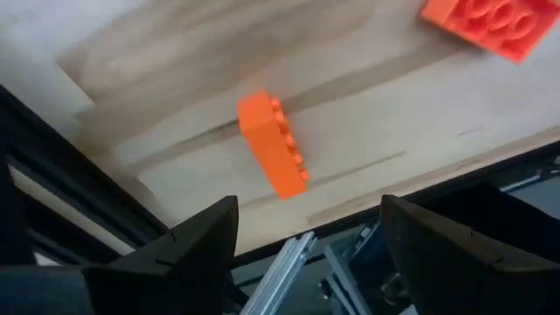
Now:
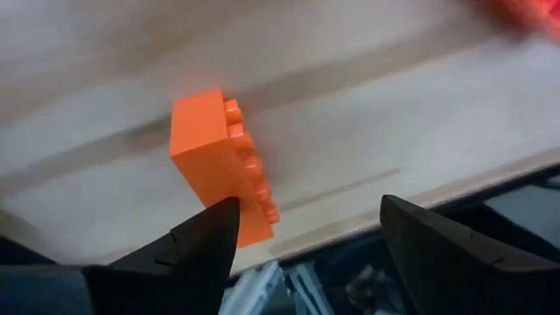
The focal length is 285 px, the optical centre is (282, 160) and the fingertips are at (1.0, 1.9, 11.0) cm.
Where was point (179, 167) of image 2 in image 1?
[246, 139]
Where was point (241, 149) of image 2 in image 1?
[281, 124]
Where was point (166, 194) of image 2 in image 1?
[236, 169]
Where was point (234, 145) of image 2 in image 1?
[277, 123]
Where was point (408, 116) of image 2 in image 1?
[408, 109]
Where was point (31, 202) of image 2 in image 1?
[155, 177]
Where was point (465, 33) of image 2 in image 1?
[438, 51]
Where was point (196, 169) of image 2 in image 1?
[256, 140]
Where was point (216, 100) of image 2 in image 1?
[264, 98]
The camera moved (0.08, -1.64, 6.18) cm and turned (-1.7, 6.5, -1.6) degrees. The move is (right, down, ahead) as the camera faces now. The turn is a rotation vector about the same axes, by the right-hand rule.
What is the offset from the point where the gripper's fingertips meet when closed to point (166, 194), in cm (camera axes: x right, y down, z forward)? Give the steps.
Same point in image 1: (236, 169)
Lens distortion: small
With the camera's turn undone = (236, 169) rotated by (1.7, -6.5, 1.6) degrees = (202, 159)
Parallax in x = 202 − 166 = 36 px
Pixels from centre = 202 − 282 = -80 px
Depth = (focal length × move right − pixels from centre × move ahead) ÷ parallax = (285 × 0.08 − (-80) × 6.18) ÷ 36 = (22.8 − (-494.4)) ÷ 36 = 517.2 ÷ 36 = 14.4 cm
Right of the camera = (x − centre x) × depth ÷ focal length = (166 − 282) × 14.4 ÷ 285 = -5.9 cm
Down from the camera = (y − centre y) × depth ÷ focal length = (194 − 160) × 14.4 ÷ 285 = 1.7 cm
From the fingertips = (right, down, depth) − fingertips = (-5.9, 1.7, 14.4) − (1.0, 1.9, 11.0) = (-6.9, -0.2, 3.4) cm
Between the fingers? no
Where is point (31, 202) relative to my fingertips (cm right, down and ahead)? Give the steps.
Same point in image 1: (155, 177)
Lens distortion: small
With the camera's turn undone = (155, 177) rotated by (1.7, -6.5, 1.6) degrees = (114, 165)
Parallax in x = 114 − 31 = 83 px
Pixels from centre = 114 − 282 = -168 px
Depth = (focal length × move right − pixels from centre × move ahead) ÷ parallax = (285 × 0.08 − (-168) × 6.18) ÷ 83 = (22.8 − (-1038.24)) ÷ 83 = 1061.04 ÷ 83 = 12.8 cm
Right of the camera ≈ -11.5 cm
Down from the camera ≈ 1.9 cm
From the fingertips = (right, down, depth) − fingertips = (-11.5, 1.9, 12.8) − (1.0, 1.9, 11.0) = (-12.5, 0.0, 1.8) cm
Between the fingers? no
